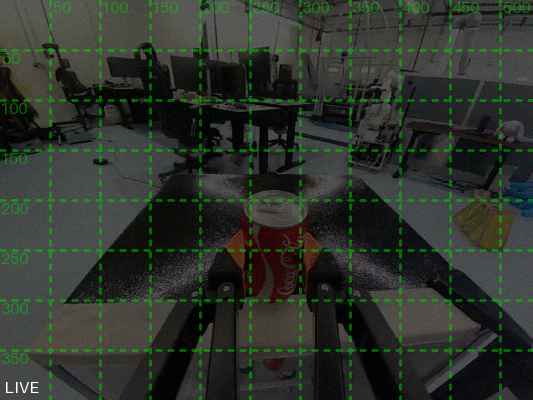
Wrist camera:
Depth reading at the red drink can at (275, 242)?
Approx. 0.17 m
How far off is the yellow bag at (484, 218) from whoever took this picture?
Approx. 1.49 m
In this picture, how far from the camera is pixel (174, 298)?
Approx. 0.22 m
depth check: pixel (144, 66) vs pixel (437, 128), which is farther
Pixel (437, 128)
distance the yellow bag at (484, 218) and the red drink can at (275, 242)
Approx. 2.09 m
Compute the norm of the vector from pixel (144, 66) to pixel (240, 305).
Approx. 2.11 m
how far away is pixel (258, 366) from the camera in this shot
Approx. 0.52 m
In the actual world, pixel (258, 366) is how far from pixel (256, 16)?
Approx. 7.95 m
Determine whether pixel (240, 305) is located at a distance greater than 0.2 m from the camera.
No
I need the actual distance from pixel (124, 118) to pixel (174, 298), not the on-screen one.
Approx. 5.77 m
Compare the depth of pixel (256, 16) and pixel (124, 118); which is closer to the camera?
Pixel (124, 118)
